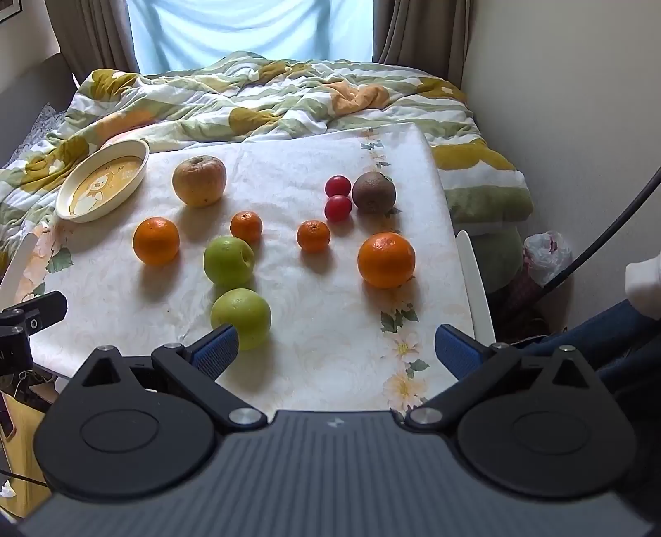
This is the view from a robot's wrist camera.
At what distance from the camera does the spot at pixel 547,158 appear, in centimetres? It's roughly 68.0 centimetres from the lens.
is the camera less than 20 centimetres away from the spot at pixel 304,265 nope
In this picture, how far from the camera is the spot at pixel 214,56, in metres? Maybe 1.279 metres.
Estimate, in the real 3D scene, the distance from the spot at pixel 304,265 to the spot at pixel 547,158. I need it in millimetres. approx 775 millimetres
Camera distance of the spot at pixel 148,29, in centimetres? Approximately 108.1 centimetres.
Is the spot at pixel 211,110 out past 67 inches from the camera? nope
